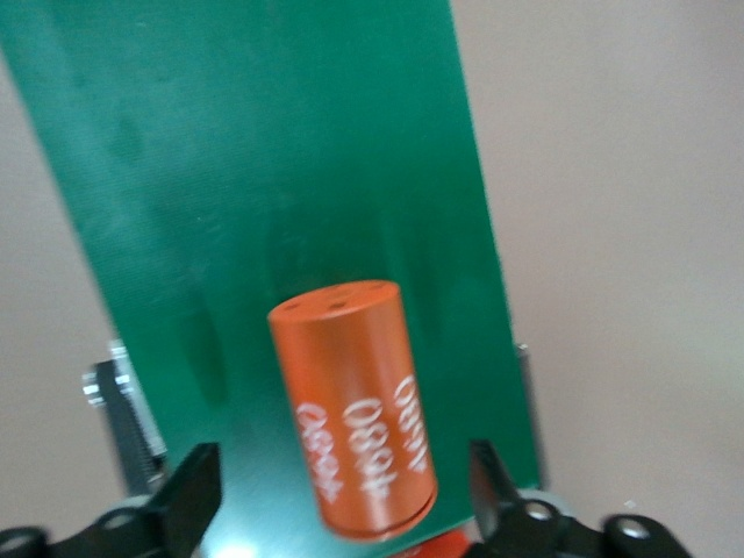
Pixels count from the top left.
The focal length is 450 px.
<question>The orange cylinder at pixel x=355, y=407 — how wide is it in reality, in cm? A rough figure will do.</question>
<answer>The real width of the orange cylinder at pixel x=355, y=407 is roughly 4 cm.</answer>
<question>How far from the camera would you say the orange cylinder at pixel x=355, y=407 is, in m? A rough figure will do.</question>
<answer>Measured from the camera, the orange cylinder at pixel x=355, y=407 is 0.14 m away.</answer>
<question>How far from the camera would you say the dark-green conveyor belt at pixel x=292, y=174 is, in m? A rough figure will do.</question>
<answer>Along the camera's viewing axis, the dark-green conveyor belt at pixel x=292, y=174 is 0.16 m out.</answer>
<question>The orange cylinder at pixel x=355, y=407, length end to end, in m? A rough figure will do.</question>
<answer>In real life, the orange cylinder at pixel x=355, y=407 is about 0.09 m long.</answer>
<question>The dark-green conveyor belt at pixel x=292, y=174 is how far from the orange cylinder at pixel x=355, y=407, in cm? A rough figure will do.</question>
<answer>A straight line from the orange cylinder at pixel x=355, y=407 to the dark-green conveyor belt at pixel x=292, y=174 would be 8 cm long.</answer>
